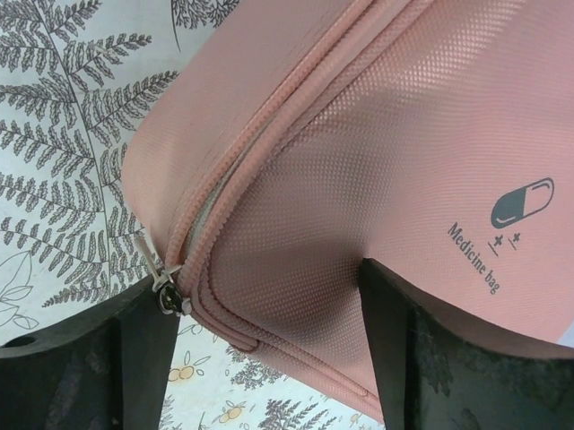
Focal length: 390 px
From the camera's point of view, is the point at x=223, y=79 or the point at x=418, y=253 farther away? The point at x=418, y=253.
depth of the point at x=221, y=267 ~11.1 centimetres.
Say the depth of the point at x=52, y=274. ~16.7 centimetres.
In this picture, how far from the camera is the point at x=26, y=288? ~16.3 centimetres.
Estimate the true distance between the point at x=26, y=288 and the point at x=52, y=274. ~1.2 centimetres.
